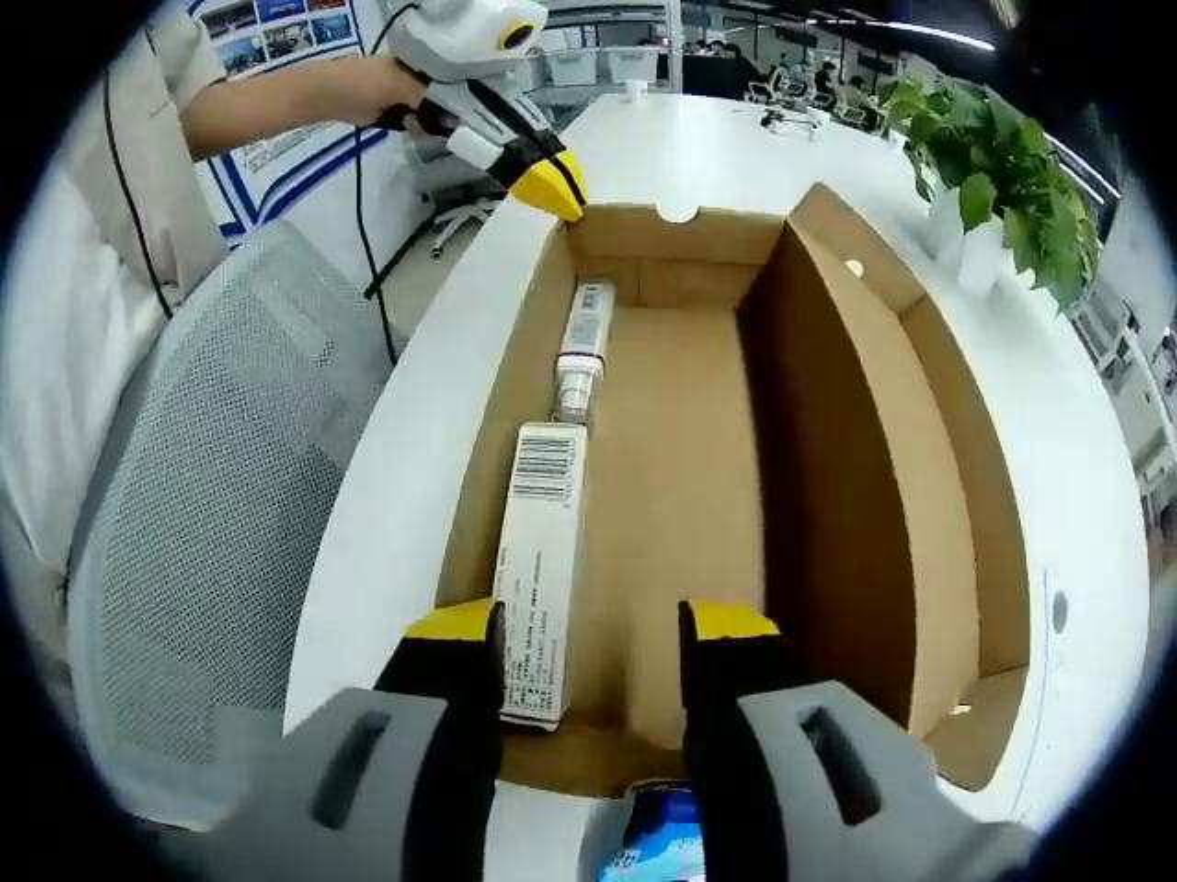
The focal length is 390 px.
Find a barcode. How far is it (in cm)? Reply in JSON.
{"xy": [541, 476], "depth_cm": 14.9}
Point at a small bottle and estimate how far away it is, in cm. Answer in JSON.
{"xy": [585, 335], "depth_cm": 23.6}
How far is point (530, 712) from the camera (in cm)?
10.4
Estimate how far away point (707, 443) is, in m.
0.22
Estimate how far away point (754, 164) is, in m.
0.49
